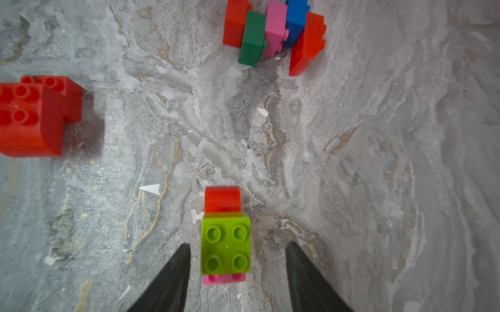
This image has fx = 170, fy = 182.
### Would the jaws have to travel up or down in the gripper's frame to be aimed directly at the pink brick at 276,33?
up

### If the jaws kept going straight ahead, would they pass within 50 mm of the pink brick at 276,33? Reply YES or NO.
NO

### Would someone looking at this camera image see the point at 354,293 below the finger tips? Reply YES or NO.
YES

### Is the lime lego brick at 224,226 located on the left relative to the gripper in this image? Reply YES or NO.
YES

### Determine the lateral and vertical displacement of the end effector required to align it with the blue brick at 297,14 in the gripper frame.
53 mm to the right; 125 mm up

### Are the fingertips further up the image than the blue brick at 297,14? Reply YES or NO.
NO

